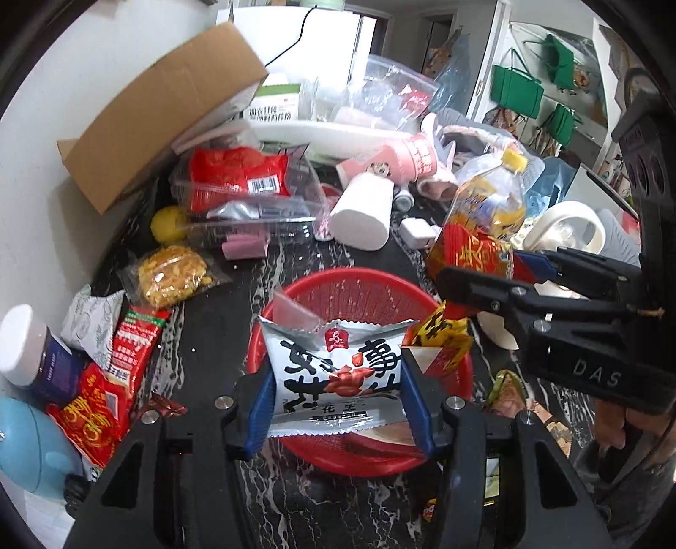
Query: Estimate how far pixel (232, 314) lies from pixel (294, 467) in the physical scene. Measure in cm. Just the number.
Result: 16.4
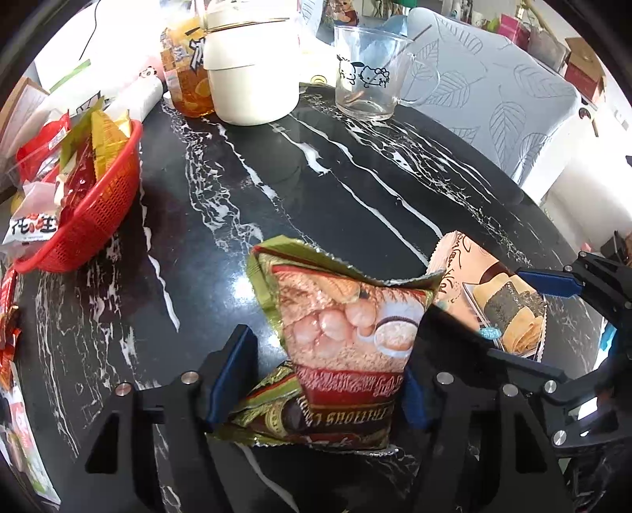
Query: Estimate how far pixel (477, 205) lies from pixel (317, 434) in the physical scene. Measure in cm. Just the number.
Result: 21.4
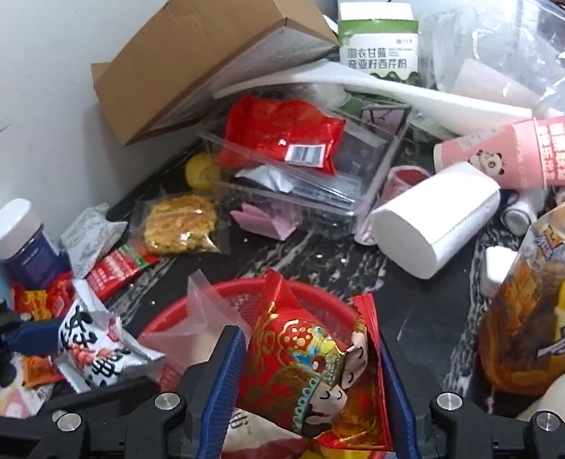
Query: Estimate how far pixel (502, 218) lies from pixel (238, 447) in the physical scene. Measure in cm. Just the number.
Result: 35.4
